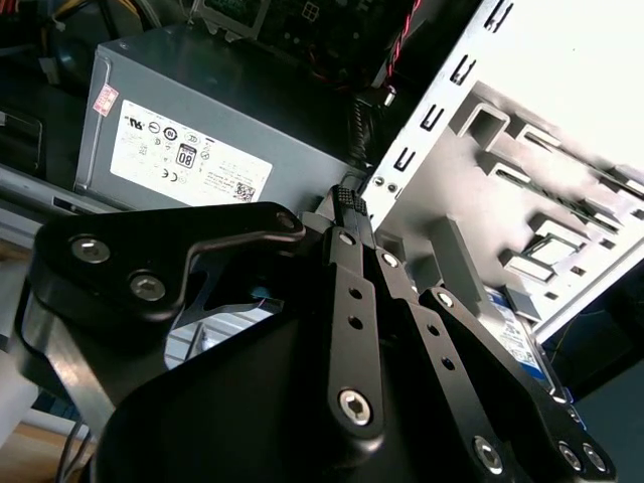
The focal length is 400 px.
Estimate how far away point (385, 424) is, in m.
0.072
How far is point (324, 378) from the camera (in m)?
0.066
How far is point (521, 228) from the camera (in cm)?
39.3
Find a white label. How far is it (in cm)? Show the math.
Location: (162, 155)
Endpoints: (117, 135), (258, 196)
Size in the image = √((258 - 117)² + (196 - 135)²) = 154 px
True size ≈ 7.7 cm
Distance = focal length × true size / size in the image = 400 × 7.7 / 154 = 20.0 cm
